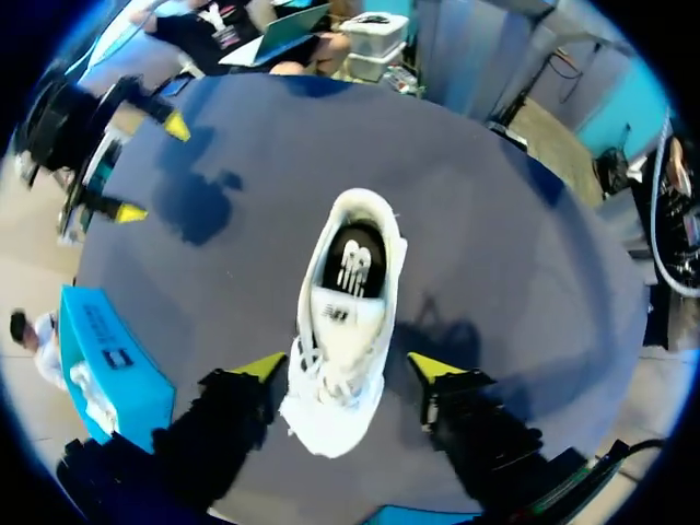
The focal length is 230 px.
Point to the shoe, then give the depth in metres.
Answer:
[345, 328], 0.170 metres

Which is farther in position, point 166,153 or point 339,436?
point 166,153

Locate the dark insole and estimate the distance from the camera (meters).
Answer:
(354, 259), 0.237 meters

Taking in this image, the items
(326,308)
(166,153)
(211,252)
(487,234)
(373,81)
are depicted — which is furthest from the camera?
(373,81)

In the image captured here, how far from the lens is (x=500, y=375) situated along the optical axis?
241mm

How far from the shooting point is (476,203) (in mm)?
278

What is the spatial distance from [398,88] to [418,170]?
33.00 inches

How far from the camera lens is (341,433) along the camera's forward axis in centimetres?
19.7

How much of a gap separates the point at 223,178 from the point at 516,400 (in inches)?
22.60

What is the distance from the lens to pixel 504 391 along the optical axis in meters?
0.236

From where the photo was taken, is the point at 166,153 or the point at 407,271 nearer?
the point at 407,271

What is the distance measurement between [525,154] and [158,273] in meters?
0.683

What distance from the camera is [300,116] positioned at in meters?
0.325

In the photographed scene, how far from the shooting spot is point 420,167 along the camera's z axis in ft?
0.958

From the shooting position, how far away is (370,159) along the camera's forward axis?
0.300 meters

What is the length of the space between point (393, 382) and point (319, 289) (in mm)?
166

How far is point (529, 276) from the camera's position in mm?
256

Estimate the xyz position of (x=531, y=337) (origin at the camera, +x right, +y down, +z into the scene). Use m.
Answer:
(0.260, 0.100, 0.243)

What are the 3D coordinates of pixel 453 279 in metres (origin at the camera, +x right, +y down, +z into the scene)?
(0.130, 0.015, 0.267)
